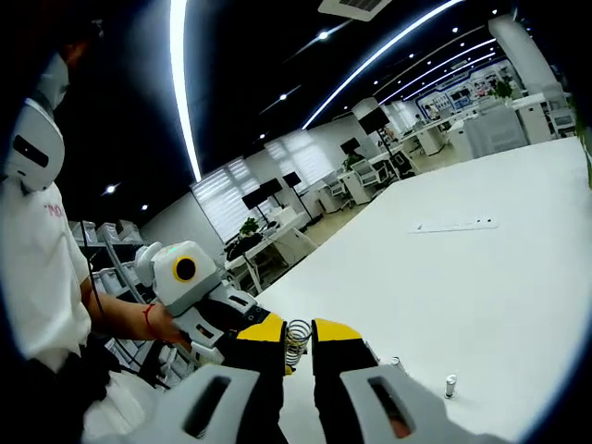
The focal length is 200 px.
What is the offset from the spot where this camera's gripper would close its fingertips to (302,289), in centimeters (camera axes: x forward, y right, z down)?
(50.8, 0.3, 14.2)

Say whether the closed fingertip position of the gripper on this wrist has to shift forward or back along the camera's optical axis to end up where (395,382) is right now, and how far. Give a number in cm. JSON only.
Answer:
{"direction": "back", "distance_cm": 8.2}

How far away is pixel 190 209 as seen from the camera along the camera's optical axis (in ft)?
13.781

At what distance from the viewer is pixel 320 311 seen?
467mm

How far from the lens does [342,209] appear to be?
4.765 metres

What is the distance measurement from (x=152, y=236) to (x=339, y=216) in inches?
180.56

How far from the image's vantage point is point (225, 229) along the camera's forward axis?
4496 mm

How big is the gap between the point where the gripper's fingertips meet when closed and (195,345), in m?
0.108

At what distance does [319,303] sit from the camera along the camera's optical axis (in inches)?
19.73

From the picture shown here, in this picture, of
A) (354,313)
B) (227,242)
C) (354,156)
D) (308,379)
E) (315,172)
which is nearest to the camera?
(308,379)

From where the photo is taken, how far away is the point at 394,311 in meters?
0.321

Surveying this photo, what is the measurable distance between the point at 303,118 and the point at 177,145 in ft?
11.494

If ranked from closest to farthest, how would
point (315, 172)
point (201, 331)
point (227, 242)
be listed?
1. point (201, 331)
2. point (227, 242)
3. point (315, 172)

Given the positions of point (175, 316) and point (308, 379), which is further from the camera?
point (308, 379)

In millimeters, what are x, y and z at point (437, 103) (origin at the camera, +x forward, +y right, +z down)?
(4371, 4764, -4356)

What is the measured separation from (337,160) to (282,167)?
174.9 centimetres

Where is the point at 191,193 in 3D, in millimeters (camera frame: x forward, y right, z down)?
(4246, -2666, -880)

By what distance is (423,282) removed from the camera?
33.3 centimetres

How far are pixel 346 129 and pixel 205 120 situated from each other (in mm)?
4735

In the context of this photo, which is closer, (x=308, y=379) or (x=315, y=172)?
(x=308, y=379)

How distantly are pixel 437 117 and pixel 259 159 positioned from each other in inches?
223.99

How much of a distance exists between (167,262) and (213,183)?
4.906m

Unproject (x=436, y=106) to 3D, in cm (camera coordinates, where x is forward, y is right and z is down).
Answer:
(451.6, 473.9, -426.3)

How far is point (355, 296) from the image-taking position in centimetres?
44.1

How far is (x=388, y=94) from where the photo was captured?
4.907 meters

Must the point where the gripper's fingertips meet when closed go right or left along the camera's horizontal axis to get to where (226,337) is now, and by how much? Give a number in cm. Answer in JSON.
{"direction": "left", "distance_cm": 6.8}
